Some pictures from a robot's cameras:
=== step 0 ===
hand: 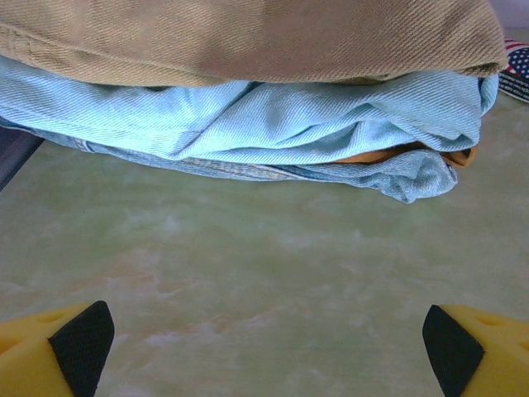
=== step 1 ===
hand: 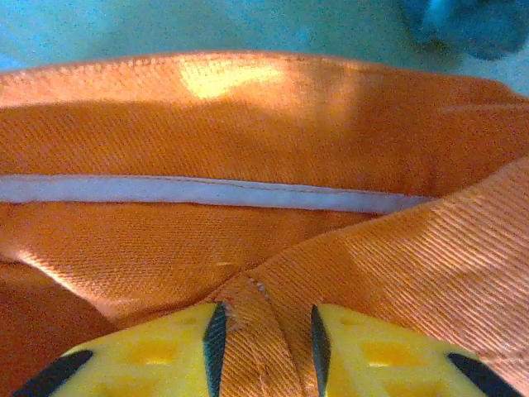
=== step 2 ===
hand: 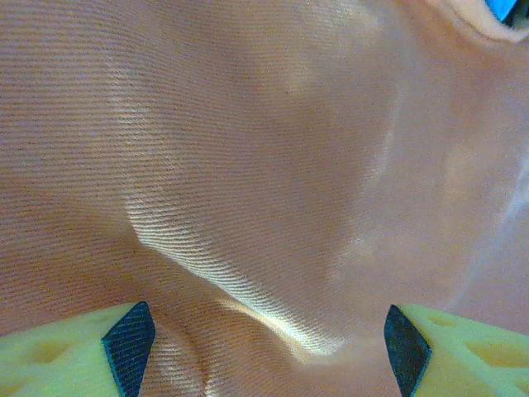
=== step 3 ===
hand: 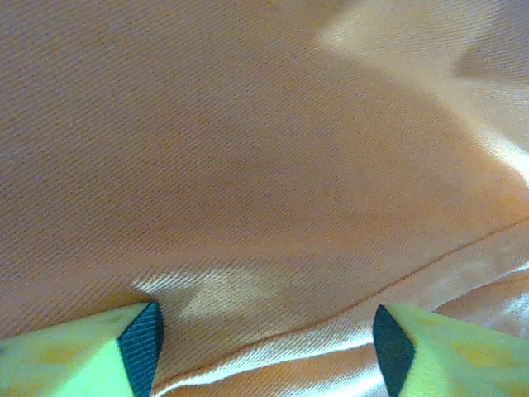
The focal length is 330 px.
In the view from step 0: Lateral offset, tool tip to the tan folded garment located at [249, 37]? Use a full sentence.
The off-center distance of the tan folded garment located at [249, 37] from the gripper centerline is 0.010 m left.

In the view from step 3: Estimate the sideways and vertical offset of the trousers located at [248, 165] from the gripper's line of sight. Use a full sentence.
To face the trousers located at [248, 165] head-on, the hand should translate 0.007 m left and 0.027 m up.

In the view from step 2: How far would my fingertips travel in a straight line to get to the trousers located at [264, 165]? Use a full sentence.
Measured from the fingertips, the trousers located at [264, 165] is 0.051 m away.

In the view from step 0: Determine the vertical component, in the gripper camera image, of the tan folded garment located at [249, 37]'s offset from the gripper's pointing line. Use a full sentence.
The gripper's vertical error to the tan folded garment located at [249, 37], expressed in its own frame, is 0.065 m up.

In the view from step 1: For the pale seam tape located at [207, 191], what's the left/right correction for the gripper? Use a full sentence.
The lateral offset of the pale seam tape located at [207, 191] from the gripper fingertips is 0.017 m left.

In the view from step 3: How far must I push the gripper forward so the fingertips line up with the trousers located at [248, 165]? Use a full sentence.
Looking down the gripper's axis, the fingertips are behind the trousers located at [248, 165] by 0.037 m.

